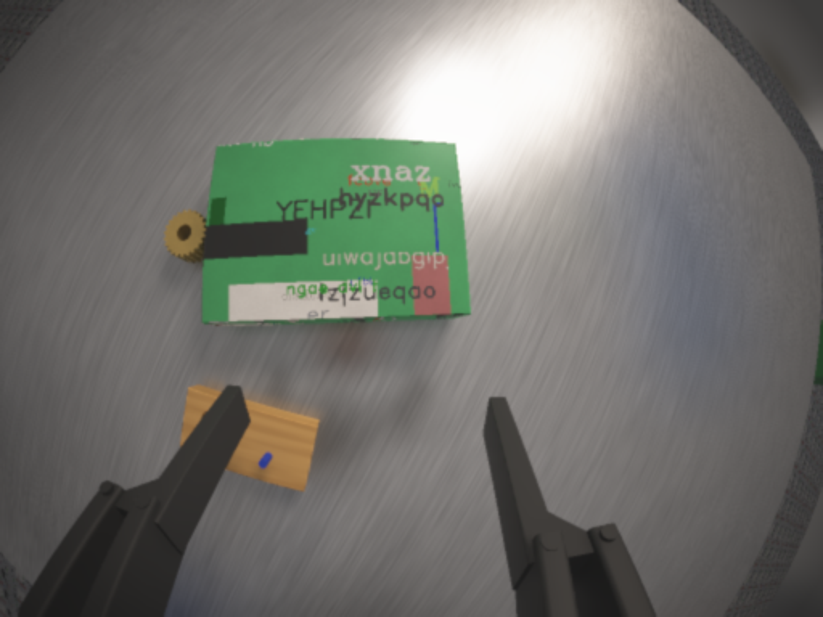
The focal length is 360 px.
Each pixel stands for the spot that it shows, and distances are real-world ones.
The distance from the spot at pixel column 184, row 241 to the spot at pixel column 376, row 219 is 4 inches.
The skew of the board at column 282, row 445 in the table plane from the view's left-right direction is 13 degrees.
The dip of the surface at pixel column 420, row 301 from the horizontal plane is 0 degrees.
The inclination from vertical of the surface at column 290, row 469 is 90 degrees.
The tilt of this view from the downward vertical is 11 degrees.
